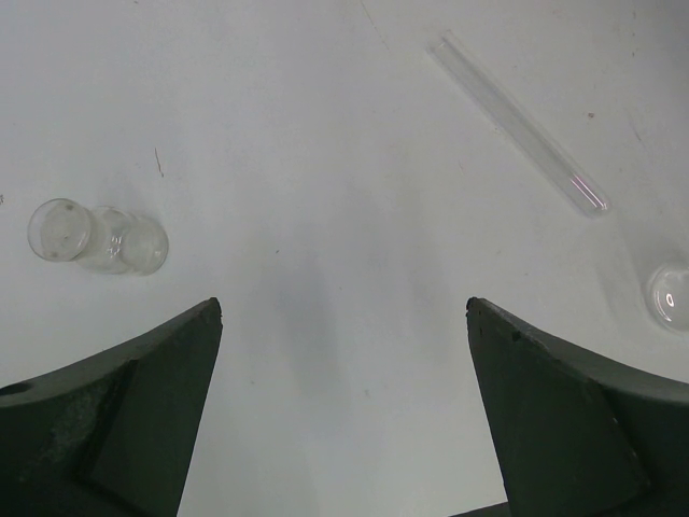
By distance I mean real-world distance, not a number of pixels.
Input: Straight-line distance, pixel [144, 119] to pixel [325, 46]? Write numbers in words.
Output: Sixteen centimetres
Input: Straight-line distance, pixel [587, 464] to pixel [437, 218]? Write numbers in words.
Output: Twenty-five centimetres
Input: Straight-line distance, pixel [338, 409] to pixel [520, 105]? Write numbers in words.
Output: Twenty-six centimetres
